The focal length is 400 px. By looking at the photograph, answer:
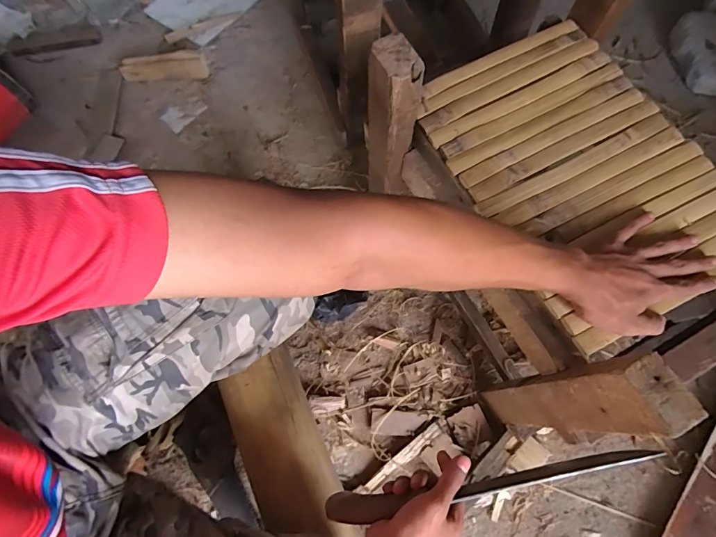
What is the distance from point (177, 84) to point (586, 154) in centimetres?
87.0

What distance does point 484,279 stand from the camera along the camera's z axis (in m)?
0.321

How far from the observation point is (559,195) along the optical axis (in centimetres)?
48.0

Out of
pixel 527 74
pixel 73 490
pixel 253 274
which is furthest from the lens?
pixel 527 74

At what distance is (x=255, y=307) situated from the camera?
1.625 feet

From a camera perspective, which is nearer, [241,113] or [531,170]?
[531,170]

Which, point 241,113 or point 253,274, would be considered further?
point 241,113

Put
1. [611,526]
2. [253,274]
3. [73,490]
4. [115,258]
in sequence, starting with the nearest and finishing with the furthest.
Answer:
1. [115,258]
2. [253,274]
3. [73,490]
4. [611,526]

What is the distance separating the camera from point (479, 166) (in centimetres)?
49.5

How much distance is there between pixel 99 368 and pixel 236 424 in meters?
0.213

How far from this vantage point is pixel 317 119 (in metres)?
0.933

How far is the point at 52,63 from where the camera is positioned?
957 millimetres

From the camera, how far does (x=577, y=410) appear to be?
40.9 centimetres

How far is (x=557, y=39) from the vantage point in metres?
0.560

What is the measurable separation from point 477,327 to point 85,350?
555mm

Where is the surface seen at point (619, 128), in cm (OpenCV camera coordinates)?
(33.2, -17.8, 50.9)

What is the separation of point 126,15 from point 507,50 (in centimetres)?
96.5

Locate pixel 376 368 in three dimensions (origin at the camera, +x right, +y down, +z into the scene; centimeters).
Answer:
(3.4, 18.1, 72.4)

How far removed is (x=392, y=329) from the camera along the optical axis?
2.410 feet

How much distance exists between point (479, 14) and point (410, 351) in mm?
907

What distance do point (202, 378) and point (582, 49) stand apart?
0.675 m

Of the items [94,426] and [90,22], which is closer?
[94,426]

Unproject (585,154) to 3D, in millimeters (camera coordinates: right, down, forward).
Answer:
(283, -141, 498)
